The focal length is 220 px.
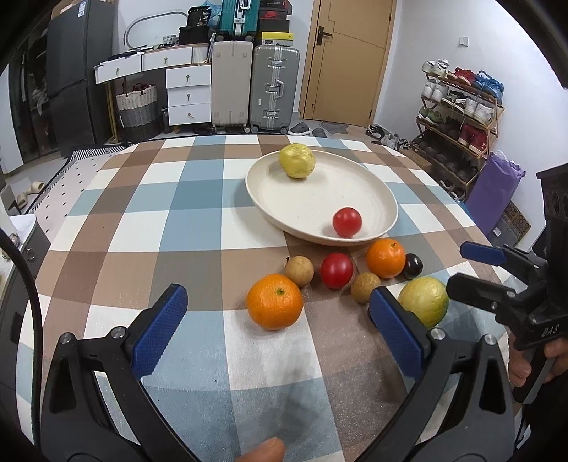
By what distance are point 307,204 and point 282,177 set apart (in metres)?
0.07

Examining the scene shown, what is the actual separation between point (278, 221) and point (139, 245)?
164mm

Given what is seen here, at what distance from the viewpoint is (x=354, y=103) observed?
2.30 metres

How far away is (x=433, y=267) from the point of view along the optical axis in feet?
0.78

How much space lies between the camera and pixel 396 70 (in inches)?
73.02

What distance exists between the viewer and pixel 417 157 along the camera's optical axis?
1.50m

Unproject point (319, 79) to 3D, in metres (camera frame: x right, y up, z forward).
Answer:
(0.467, 1.611, 2.051)

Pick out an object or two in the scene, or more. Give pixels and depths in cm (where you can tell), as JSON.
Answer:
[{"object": "green-yellow citrus", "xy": [424, 300], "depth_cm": 13.6}, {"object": "red tomato", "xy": [347, 221], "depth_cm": 24.1}, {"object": "cream plate", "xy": [355, 185], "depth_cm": 35.3}, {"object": "yellow fruit", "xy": [296, 160], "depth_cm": 31.1}, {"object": "shoe rack", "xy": [458, 117]}]

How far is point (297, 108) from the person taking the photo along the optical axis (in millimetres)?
2280

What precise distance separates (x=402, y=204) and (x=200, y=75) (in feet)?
5.92

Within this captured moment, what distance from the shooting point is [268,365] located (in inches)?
5.78

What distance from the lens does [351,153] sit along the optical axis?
47.8 cm

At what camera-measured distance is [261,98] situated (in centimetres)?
164.5

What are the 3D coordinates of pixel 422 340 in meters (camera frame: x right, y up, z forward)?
(0.054, -0.043, 0.059)

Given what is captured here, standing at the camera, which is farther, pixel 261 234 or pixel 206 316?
pixel 261 234

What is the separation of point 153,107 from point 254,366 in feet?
6.92

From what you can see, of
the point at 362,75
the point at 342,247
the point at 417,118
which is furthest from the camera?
the point at 362,75

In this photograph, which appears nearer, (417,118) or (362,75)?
(417,118)
